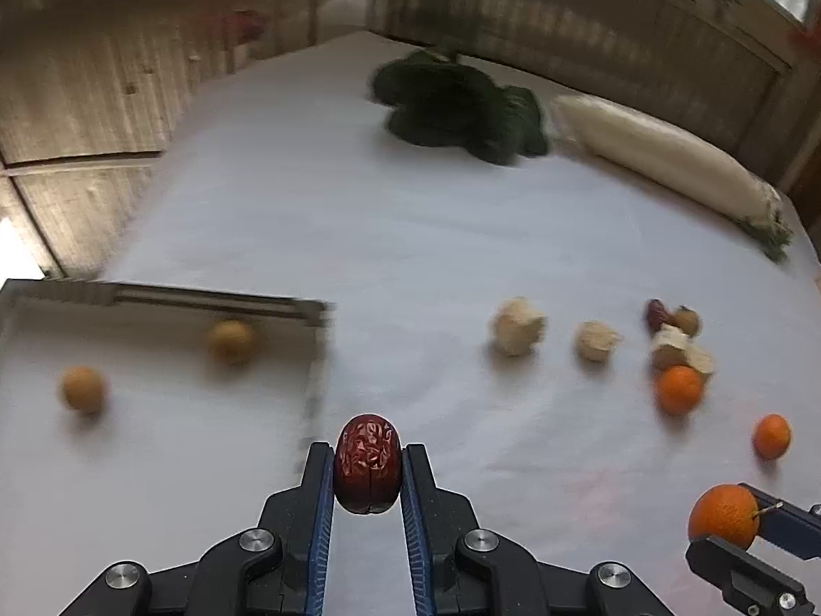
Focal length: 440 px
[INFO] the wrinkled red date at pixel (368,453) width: 0.7 inches.
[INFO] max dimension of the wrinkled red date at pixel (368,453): 1.1 inches.
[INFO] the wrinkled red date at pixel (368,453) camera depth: 4.5 inches.
